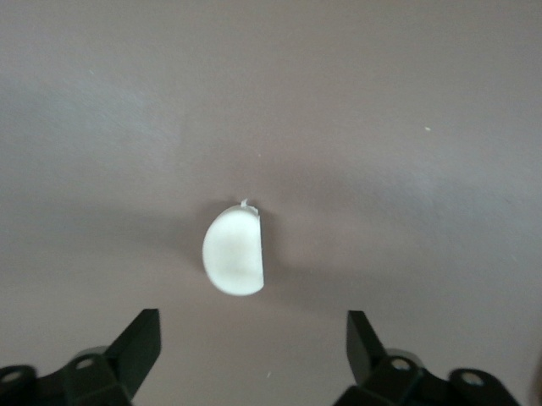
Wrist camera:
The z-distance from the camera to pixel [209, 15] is 24.1 cm.
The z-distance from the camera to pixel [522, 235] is 28.2 cm.
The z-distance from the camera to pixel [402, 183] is 26.9 cm.
